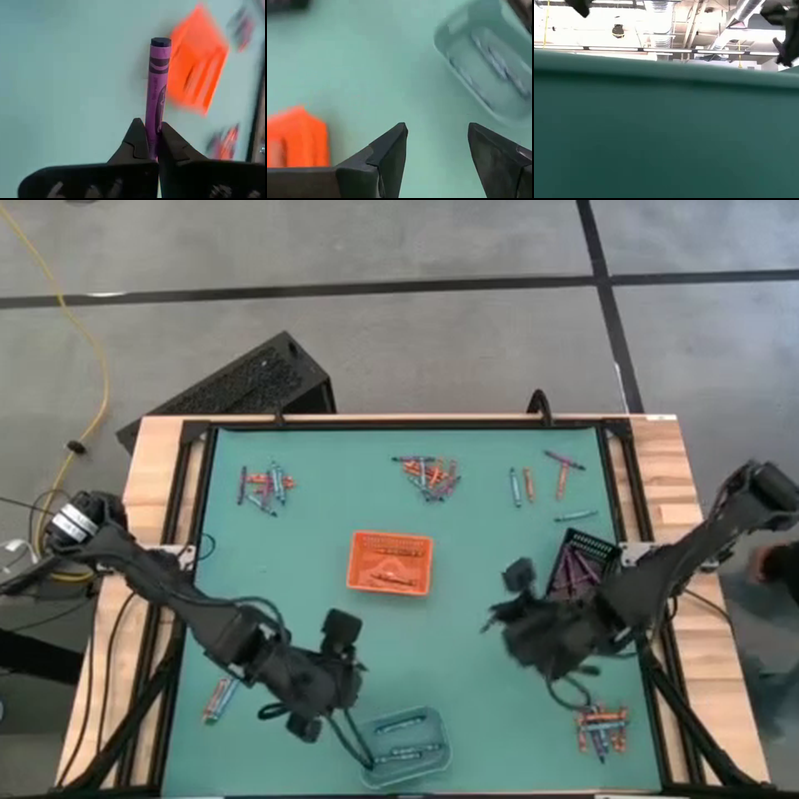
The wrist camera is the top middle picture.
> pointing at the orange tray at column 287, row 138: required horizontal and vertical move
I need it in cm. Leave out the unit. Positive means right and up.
[-24.0, -11.0]
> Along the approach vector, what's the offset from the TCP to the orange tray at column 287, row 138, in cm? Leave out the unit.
16.6
